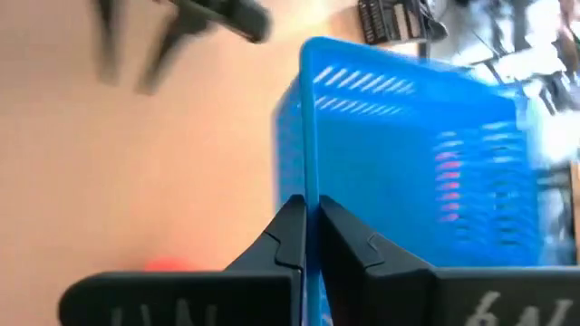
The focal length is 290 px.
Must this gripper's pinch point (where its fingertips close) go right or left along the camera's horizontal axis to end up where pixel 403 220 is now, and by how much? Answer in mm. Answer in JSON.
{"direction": "right", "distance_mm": 64}

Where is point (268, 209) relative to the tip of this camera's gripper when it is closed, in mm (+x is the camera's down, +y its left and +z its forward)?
(40, 37, 281)

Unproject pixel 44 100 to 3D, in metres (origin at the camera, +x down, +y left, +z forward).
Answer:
(-0.056, 0.209, 0.251)

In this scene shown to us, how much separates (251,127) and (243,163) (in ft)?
0.161

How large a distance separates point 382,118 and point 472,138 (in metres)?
0.071

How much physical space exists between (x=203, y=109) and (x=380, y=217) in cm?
24.3

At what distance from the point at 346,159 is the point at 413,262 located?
4.72 inches

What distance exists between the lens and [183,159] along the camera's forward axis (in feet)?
1.062

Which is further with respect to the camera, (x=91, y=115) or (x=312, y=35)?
(x=312, y=35)

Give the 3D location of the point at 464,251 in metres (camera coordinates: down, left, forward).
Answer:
(0.059, -0.120, 0.201)

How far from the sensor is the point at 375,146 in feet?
0.624

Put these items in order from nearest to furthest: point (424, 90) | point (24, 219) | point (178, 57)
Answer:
point (424, 90)
point (24, 219)
point (178, 57)

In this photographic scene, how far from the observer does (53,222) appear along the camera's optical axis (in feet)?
0.819

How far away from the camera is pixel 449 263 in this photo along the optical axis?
198 mm

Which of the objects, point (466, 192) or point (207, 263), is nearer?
point (466, 192)

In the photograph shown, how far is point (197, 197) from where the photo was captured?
13.00 inches

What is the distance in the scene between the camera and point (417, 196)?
0.649 ft

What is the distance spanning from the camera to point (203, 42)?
349 millimetres

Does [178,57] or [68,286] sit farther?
[178,57]

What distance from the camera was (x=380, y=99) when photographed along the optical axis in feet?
0.581

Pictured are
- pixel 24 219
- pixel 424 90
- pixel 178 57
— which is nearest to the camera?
pixel 424 90

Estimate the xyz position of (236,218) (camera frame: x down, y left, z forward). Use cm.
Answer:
(6.5, 6.3, 36.0)

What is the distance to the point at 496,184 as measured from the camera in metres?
0.201

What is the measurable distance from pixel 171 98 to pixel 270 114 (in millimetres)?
131

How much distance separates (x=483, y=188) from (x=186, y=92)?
0.976ft

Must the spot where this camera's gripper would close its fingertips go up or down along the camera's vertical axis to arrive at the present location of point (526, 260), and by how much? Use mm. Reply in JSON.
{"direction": "down", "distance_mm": 43}

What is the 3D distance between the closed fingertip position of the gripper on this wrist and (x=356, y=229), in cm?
3.2
